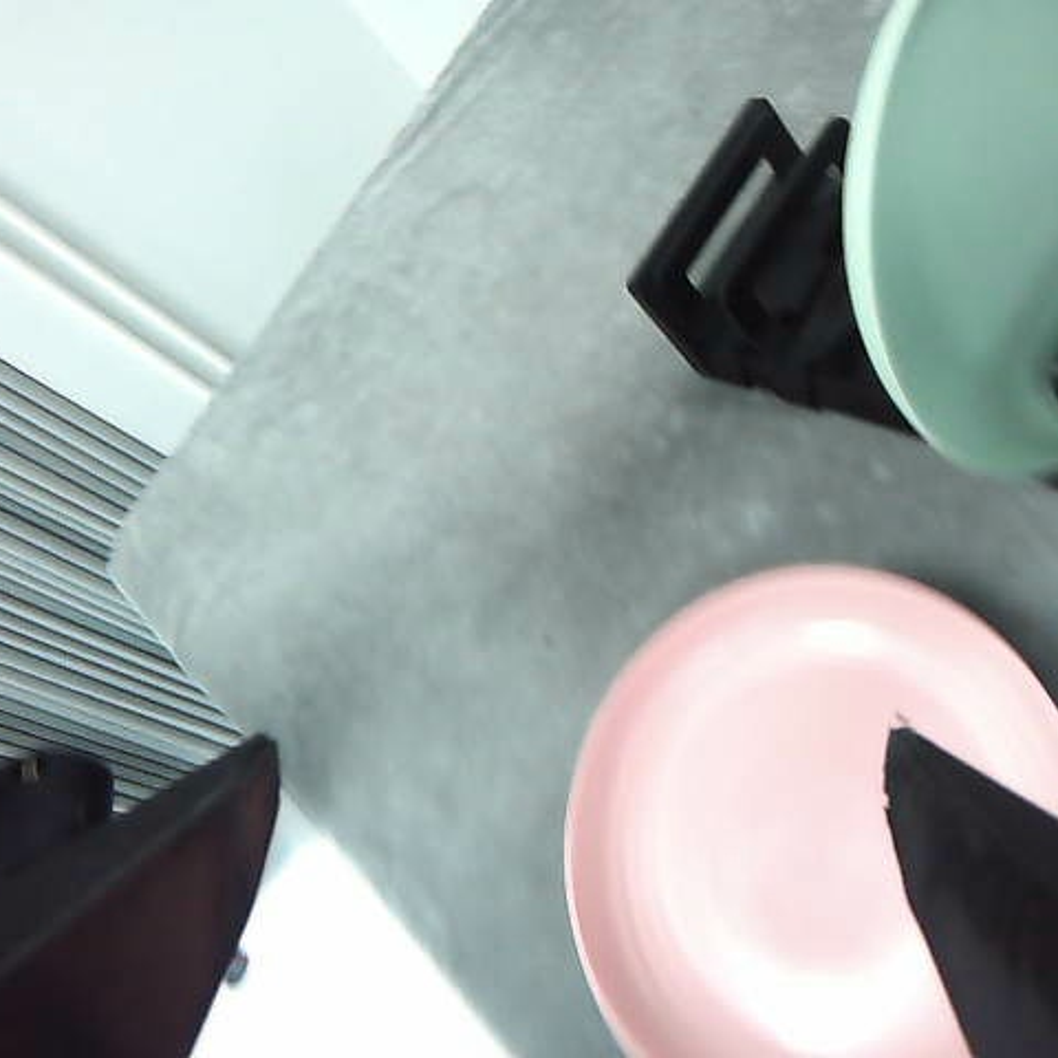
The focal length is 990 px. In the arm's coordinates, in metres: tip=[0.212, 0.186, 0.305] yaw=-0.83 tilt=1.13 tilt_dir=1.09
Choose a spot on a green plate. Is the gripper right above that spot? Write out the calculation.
Green plate: at (1017, 122)
Where the gripper would land: right of the picture
Error right in the picture ≈ 0.077 m, after correcting for the viewing angle (in raw pixels, the point is left of the landing spot)
Error up in the picture ≈ 0.265 m
Picture right, in the arm's axes = (cos(yaw), sin(yaw)) = (cos(-0.83), sin(-0.83)) = (0.675, -0.738)
Picture up, in the arm's axes = (-sin(yaw), cos(yaw)) = (0.738, 0.675)
Move = error right × picture right + error up × picture up = 0.077 × (0.675, -0.738) + 0.265 × (0.738, 0.675) = (0.248, 0.122) m
Goal = tip + move = (0.212, 0.186) + (0.248, 0.122) = (0.460, 0.308) m
Length of the move = √(0.248² + 0.122²) = 0.276 m
Lined up (within 0.02 m)? 0.276 ≥ 0.02, so no
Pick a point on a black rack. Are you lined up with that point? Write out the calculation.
Black rack: at (757, 314)
Where the gripper would land: right of the picture
Error right in the picture ≈ -0.052 m
Error up in the picture ≈ 0.320 m
Picture right, in the arm's axes = (cos(yaw), sin(yaw)) = (cos(-0.83), sin(-0.83)) = (0.675, -0.738)
Picture up, in the arm's axes = (-sin(yaw), cos(yaw)) = (0.738, 0.675)
Move = error right × picture right + error up × picture up = -0.052 × (0.675, -0.738) + 0.320 × (0.738, 0.675) = (0.201, 0.254) m
Goal = tip + move = (0.212, 0.186) + (0.201, 0.254) = (0.413, 0.440) m
Length of the move = √(0.201² + 0.254²) = 0.324 m
Lined up (within 0.02 m)? 0.324 ≥ 0.02, so no
